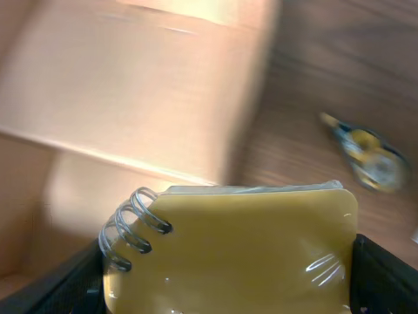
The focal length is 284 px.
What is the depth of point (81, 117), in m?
0.205
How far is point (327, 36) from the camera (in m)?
0.304
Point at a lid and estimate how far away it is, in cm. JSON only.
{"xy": [141, 78], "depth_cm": 21.4}
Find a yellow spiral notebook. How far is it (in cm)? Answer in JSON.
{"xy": [235, 249], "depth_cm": 7.9}
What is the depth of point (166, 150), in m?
0.196
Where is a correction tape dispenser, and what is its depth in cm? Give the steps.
Location: (370, 160)
Edges: (323, 121), (401, 185)
Size in pixels = √((401 - 323)² + (185 - 121)²) = 101 px
True size ≈ 9.9 cm
Depth = focal length · true size / size in pixels = 284 · 9.9 / 101 = 27.8 cm
